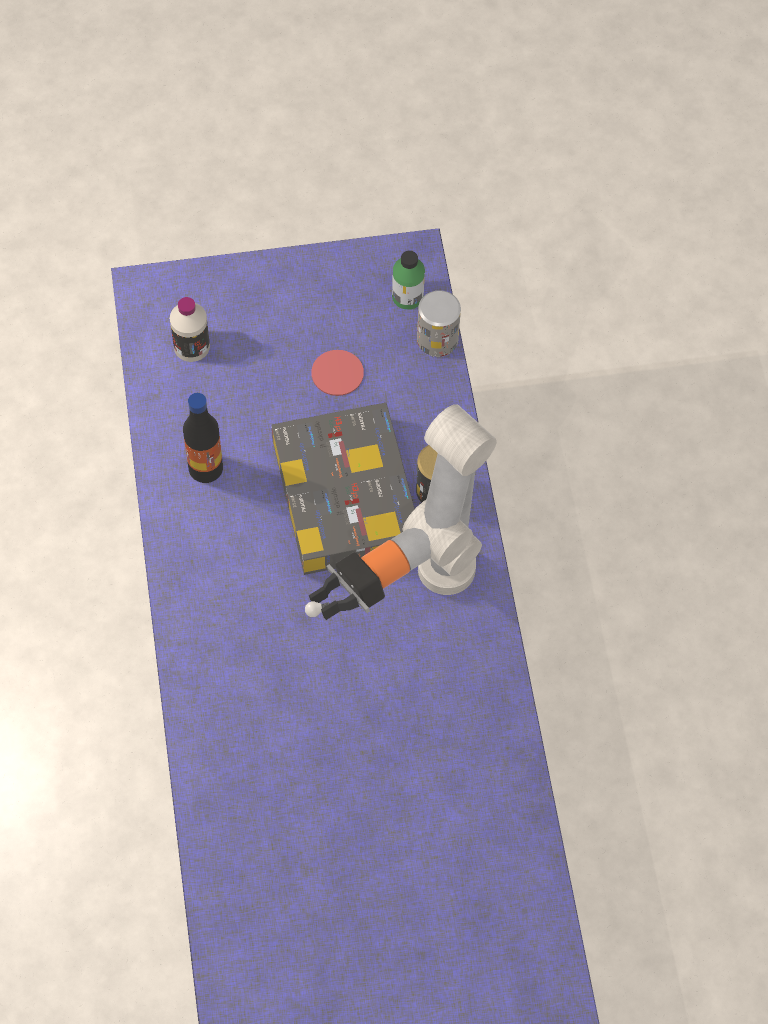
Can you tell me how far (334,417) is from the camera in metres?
3.684

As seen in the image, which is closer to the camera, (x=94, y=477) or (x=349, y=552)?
(x=349, y=552)

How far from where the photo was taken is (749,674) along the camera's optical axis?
4247 millimetres

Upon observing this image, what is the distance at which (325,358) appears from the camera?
3.801 metres

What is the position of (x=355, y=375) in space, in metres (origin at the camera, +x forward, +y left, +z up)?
(3.785, 0.050, 0.241)

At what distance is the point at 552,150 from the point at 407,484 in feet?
4.805

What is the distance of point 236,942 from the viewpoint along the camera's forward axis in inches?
130.75

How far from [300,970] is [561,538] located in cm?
135.2

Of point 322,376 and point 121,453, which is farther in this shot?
point 121,453

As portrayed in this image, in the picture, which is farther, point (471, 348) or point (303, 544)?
point (471, 348)

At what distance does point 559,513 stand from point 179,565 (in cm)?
106.4

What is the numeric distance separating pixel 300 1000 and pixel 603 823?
3.277 ft

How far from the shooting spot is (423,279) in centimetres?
379.8

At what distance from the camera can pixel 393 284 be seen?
3.816m

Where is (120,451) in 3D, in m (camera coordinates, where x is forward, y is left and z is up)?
(4.458, 0.549, 0.126)

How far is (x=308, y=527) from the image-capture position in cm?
358.6

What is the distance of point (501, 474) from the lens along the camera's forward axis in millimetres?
4445
